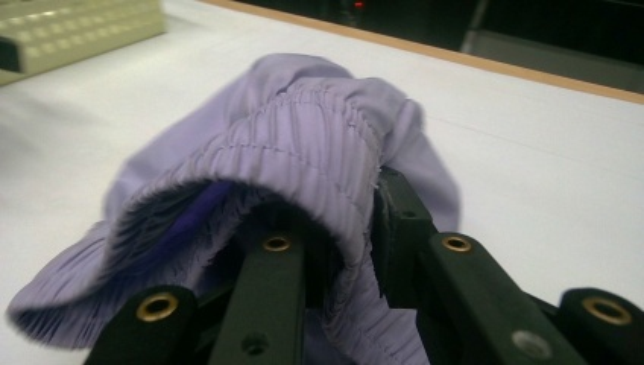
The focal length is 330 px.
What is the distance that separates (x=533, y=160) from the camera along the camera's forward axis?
27.5cm

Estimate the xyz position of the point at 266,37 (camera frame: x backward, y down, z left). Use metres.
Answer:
(-0.456, -0.201, 0.076)

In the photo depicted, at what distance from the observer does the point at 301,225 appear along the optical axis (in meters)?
0.081

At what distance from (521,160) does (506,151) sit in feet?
0.047

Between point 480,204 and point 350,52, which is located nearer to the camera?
point 480,204

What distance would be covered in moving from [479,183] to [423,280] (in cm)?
20.4

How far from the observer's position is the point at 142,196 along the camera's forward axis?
0.081 meters

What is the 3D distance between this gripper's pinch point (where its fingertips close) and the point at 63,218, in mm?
194

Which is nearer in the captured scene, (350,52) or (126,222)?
(126,222)

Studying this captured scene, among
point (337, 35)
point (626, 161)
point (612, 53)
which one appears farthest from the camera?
point (612, 53)

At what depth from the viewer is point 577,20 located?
1.301 metres

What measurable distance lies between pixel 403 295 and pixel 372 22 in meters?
1.885

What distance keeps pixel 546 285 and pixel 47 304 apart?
229 mm

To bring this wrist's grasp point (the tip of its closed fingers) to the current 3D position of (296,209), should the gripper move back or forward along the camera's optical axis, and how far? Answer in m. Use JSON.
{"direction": "back", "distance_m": 0.030}

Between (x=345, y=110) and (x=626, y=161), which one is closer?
(x=345, y=110)

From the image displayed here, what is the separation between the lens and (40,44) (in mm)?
334

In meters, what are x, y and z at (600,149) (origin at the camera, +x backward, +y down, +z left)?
(-0.293, -0.029, -0.250)

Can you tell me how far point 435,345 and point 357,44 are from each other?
1.468ft

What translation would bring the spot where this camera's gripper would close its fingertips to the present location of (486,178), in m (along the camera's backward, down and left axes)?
(-0.142, -0.009, -0.119)

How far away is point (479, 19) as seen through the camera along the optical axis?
57.26 inches

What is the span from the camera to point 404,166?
0.135m

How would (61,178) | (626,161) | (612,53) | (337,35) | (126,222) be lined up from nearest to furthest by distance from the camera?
(126,222), (61,178), (626,161), (337,35), (612,53)

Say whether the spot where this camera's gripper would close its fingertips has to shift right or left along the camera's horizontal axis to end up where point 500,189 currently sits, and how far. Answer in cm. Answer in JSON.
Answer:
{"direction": "right", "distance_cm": 12.5}

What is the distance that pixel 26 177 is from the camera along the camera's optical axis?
0.230 metres

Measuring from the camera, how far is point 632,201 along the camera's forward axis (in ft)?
0.800

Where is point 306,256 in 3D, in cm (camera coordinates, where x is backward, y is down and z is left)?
(-7.7, 1.7, 0.4)

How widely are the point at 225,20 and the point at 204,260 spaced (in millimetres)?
499
